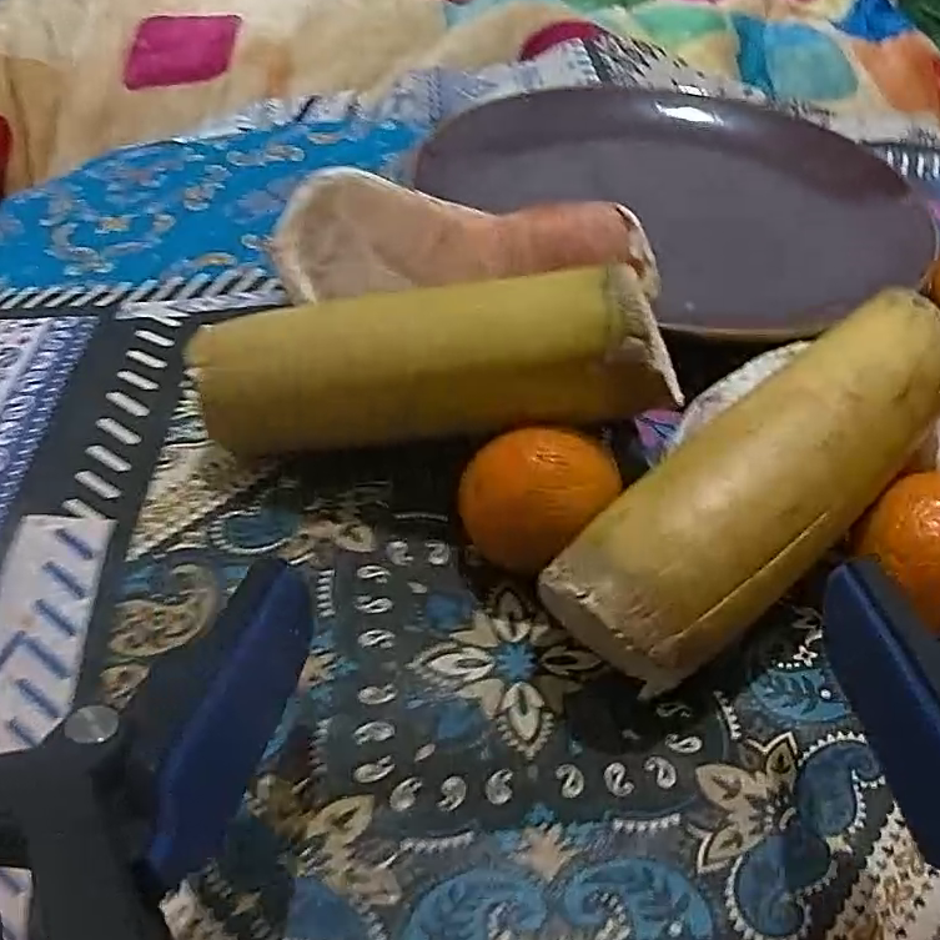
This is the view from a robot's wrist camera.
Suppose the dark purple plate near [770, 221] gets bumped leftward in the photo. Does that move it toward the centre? yes
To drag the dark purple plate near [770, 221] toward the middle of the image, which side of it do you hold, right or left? left
